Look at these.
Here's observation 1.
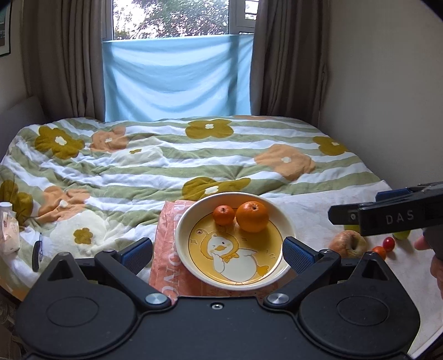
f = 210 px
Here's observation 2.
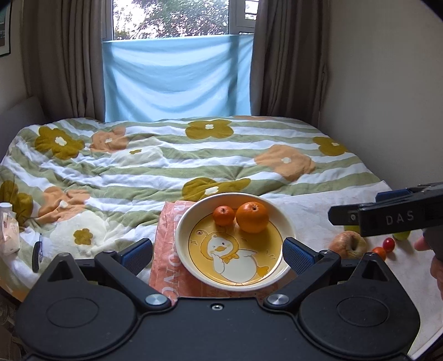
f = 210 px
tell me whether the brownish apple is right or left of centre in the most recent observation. right
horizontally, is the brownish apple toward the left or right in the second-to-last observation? right
